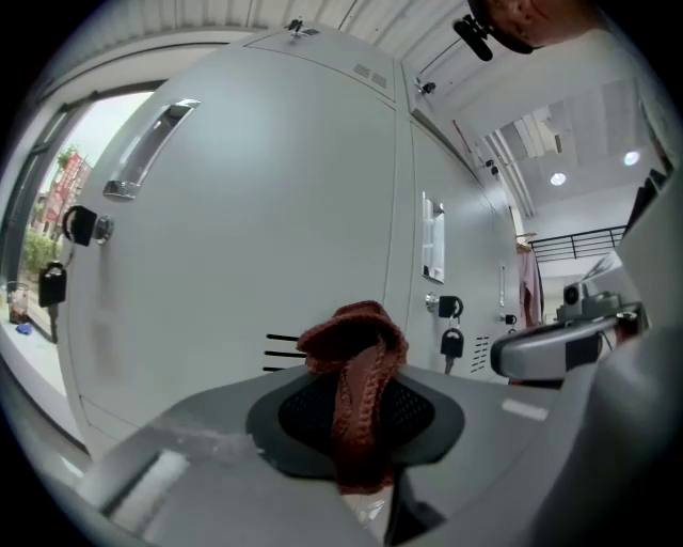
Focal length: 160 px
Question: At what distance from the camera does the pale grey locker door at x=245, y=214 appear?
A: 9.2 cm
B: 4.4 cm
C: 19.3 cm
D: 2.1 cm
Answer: A

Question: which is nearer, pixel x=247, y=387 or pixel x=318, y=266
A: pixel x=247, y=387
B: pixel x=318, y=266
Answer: A

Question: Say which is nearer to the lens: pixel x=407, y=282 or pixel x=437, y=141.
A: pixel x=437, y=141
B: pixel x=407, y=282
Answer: B

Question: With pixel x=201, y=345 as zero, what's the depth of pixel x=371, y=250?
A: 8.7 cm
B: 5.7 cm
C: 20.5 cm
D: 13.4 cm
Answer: B

